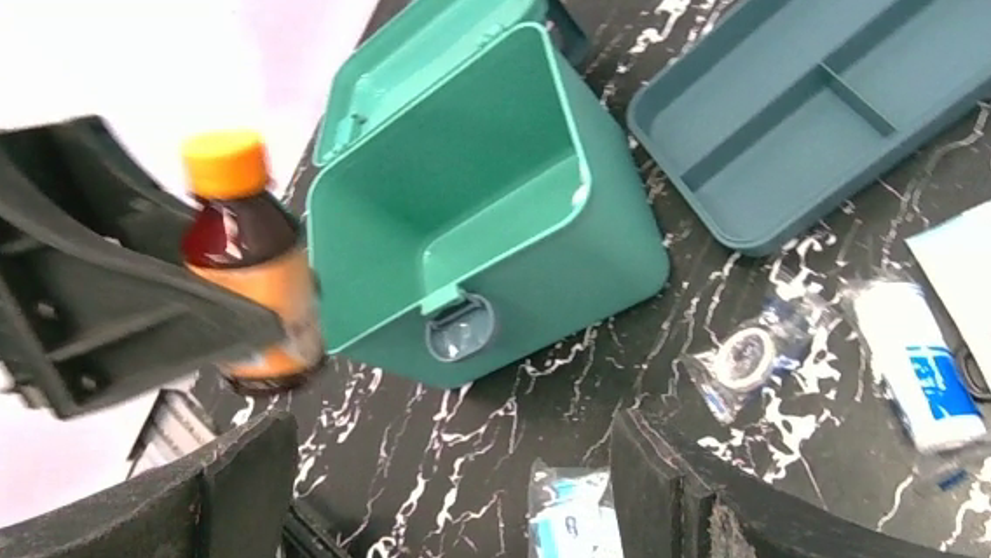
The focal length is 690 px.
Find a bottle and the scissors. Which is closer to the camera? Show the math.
Bottle: at (241, 243), depth ≈ 24.1 cm
Scissors: at (974, 386), depth ≈ 33.0 cm
Compare the depths: 24.1 < 33.0
Answer: bottle
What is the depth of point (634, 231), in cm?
40.5
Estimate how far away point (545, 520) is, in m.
0.43
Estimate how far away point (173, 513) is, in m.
0.09
